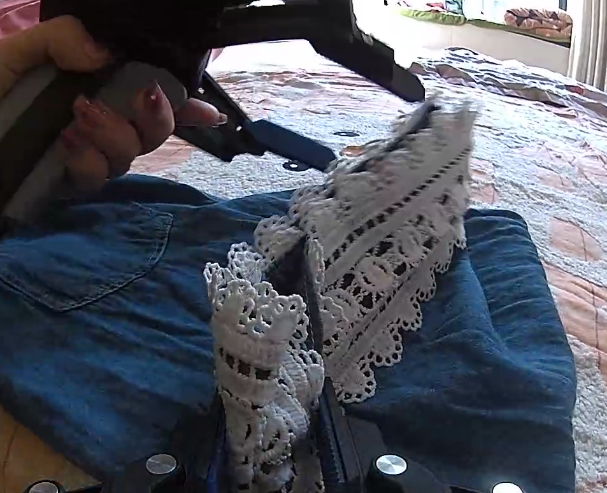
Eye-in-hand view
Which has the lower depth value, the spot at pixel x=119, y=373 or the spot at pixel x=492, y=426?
The spot at pixel x=492, y=426 is nearer.

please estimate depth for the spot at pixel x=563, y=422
11.0cm from the camera.

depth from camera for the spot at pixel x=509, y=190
Looks like 31.2cm.

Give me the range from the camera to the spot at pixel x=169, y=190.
I'd say 25.5cm.

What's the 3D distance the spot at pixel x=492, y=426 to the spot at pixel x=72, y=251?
23.1cm or so.

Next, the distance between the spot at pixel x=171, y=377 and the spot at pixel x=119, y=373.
About 2.4cm.

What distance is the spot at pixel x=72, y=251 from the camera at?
Depth: 20.4cm.

